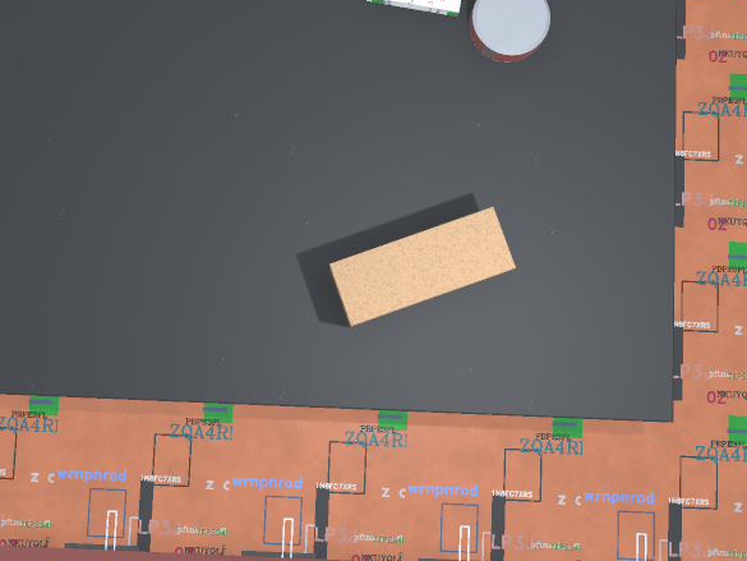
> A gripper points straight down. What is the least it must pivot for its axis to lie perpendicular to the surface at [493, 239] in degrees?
0 degrees
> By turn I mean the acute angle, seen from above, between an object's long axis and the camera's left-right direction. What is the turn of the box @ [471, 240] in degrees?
20 degrees
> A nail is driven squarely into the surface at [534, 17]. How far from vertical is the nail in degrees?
0 degrees
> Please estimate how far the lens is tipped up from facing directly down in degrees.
4 degrees
